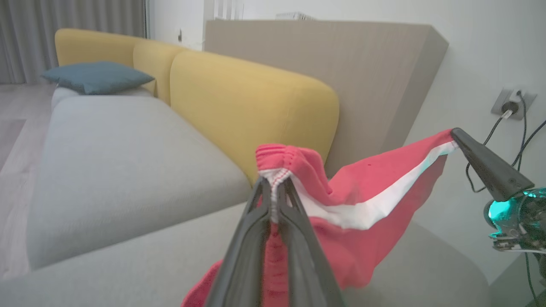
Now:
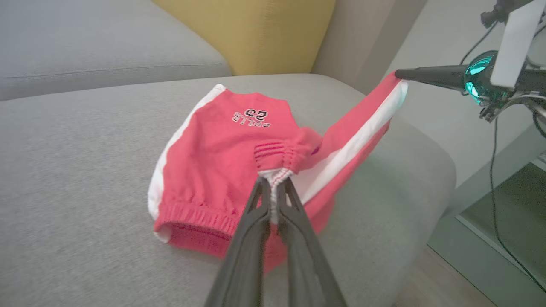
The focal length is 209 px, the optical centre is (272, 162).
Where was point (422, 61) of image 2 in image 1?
hidden
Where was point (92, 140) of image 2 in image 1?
out of view
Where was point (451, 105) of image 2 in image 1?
[467, 198]
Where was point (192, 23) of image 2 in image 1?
[214, 135]
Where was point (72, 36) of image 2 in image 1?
[113, 176]
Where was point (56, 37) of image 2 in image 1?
[99, 178]
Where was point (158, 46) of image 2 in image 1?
[187, 173]
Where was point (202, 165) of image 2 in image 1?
out of view
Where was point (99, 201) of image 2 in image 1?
out of view
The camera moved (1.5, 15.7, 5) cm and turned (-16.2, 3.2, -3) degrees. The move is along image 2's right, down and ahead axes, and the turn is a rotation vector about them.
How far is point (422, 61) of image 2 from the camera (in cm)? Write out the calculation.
Match in image 1: hidden, so can't triangulate
Depth by eye ≈ 74.2 cm
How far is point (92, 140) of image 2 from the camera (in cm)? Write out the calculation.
Match in image 1: out of view, so can't triangulate
Depth by eye ≈ 23.8 cm
